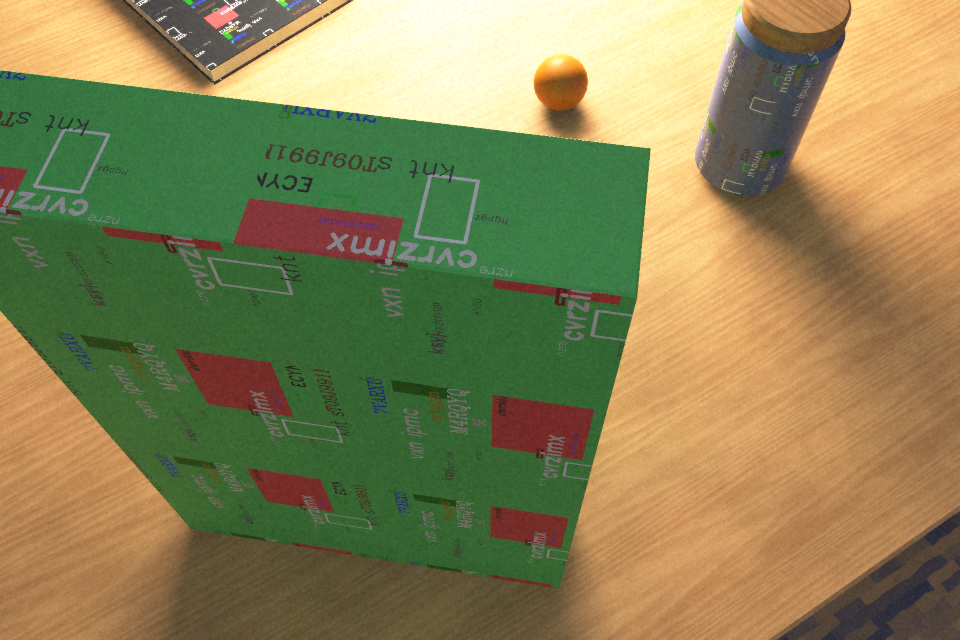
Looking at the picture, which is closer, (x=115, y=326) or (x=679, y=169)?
(x=115, y=326)

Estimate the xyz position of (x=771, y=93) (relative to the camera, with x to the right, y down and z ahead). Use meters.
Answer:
(0.175, -0.136, 0.554)

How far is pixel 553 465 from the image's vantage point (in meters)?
0.356

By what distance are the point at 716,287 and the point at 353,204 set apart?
0.393 metres

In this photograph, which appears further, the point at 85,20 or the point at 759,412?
the point at 85,20

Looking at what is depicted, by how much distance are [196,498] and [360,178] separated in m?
0.267

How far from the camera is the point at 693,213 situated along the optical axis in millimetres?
636

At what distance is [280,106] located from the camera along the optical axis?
11.08 inches

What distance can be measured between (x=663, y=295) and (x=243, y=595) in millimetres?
315

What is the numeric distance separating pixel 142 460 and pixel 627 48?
1.580 feet

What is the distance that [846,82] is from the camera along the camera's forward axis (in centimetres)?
69.8

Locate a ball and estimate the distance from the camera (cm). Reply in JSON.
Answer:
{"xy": [560, 82], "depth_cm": 65.3}

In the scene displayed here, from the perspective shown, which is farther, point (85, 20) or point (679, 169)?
point (85, 20)

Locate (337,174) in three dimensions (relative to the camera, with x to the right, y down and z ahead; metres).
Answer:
(-0.041, -0.042, 0.268)

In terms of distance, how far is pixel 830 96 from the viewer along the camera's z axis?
0.691 m

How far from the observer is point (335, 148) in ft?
0.895

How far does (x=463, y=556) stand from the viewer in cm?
48.3

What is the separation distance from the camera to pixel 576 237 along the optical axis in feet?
0.840
